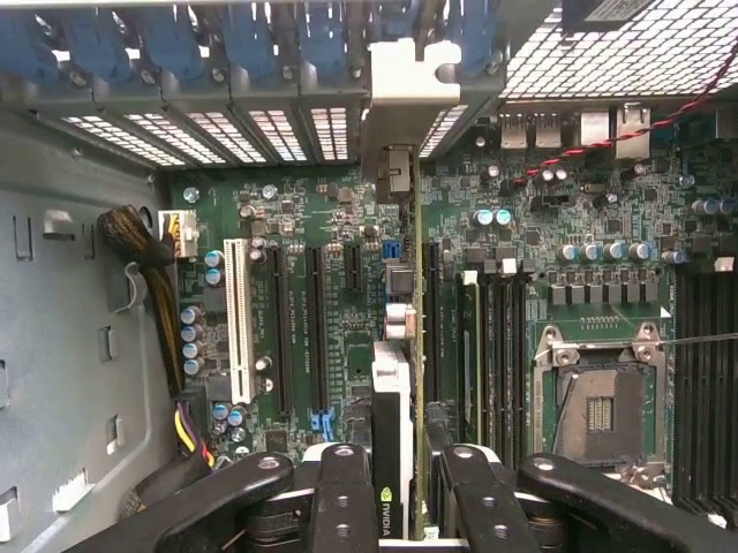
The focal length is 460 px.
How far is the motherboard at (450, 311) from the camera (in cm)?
25.3
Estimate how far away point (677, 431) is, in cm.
25.5
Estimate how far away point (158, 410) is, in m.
0.23
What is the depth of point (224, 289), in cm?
24.0
